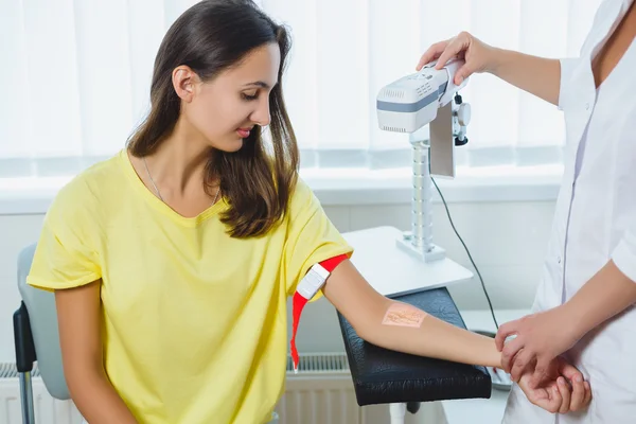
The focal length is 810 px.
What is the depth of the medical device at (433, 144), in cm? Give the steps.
Opposite edges: (410, 74), (439, 259)
Physical size ≈ 34.6 cm
Size in pixels = √((439 − 410)² + (259 − 74)²) = 187 px
Distance from the camera = focal length × physical size ÷ size in pixels = 810 × 34.6 ÷ 187 = 149.9 cm
